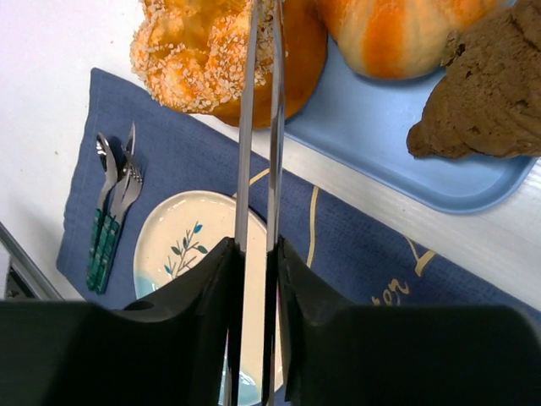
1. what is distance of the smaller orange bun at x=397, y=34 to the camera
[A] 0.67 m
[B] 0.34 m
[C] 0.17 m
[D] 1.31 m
C
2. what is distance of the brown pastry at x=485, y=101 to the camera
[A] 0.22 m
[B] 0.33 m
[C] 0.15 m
C
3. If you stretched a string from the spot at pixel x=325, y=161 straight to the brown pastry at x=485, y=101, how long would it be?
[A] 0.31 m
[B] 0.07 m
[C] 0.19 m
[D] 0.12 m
D
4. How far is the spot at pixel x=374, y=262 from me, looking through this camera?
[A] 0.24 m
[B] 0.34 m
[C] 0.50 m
A
